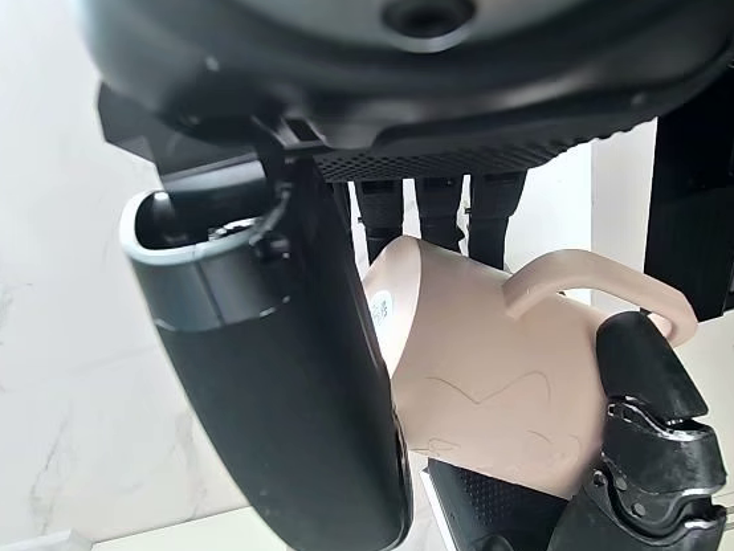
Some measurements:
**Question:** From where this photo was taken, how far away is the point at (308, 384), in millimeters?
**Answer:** It's roughly 86 mm from the lens.

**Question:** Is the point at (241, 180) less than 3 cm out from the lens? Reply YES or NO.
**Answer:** NO

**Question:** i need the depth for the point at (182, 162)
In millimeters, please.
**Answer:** It's about 66 mm away.

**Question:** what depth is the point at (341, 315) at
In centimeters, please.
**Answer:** Roughly 8.1 cm from the viewpoint.

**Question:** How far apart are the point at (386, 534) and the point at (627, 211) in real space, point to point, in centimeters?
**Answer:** 27.5 cm

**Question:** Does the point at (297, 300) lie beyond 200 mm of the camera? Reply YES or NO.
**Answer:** NO

